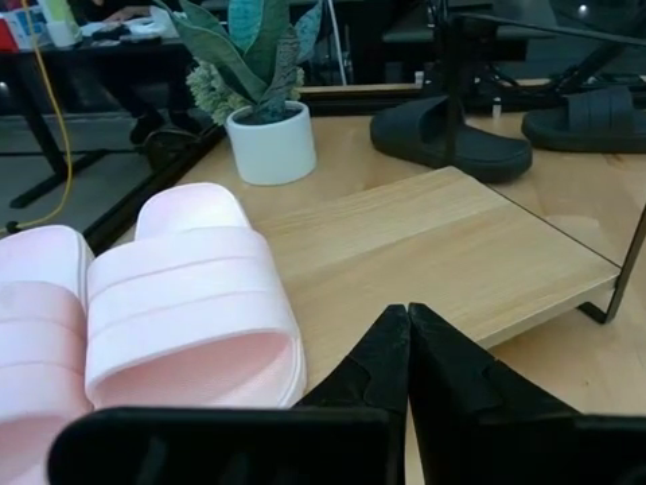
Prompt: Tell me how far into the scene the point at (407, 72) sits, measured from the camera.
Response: 965 millimetres

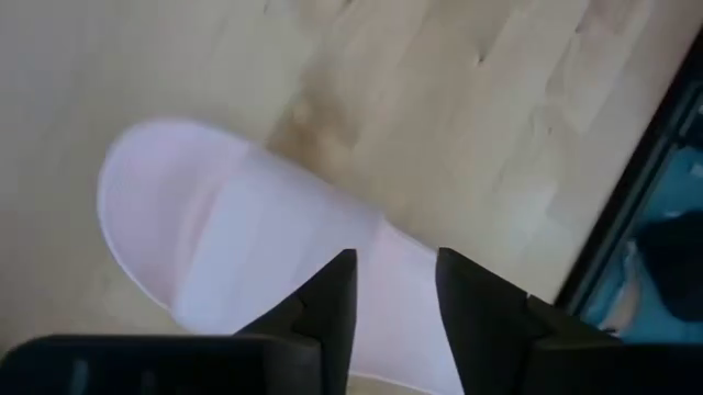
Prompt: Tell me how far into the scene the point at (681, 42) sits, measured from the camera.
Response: 265 millimetres

